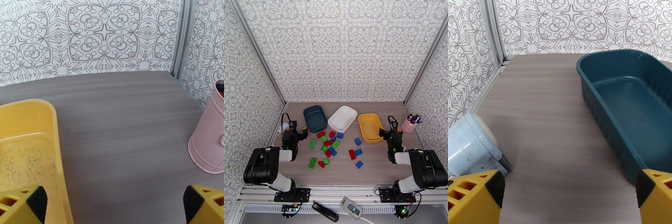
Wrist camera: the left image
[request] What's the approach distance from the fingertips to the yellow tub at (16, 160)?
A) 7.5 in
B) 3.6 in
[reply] B)
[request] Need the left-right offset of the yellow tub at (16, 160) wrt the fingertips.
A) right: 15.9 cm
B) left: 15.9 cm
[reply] B)
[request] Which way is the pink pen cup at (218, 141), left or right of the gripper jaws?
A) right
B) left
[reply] A)
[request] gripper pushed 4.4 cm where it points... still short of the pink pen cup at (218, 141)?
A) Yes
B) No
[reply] A)
